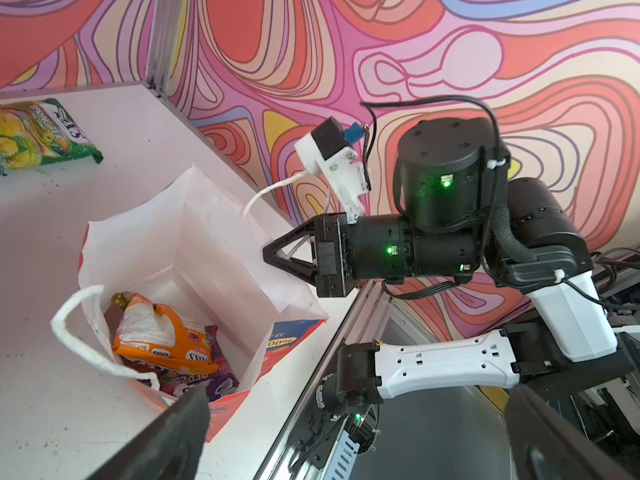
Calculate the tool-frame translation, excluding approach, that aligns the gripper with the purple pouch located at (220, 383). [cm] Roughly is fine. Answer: Left: 17cm, down: 25cm
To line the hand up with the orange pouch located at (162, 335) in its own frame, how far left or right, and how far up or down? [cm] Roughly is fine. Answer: Left: 22cm, down: 17cm
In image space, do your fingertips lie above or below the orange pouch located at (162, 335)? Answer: Below
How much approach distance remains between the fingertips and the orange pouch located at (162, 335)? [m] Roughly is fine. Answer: 0.21m
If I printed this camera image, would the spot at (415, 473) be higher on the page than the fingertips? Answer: No
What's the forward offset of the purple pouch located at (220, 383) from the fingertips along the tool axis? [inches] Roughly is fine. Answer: 8in
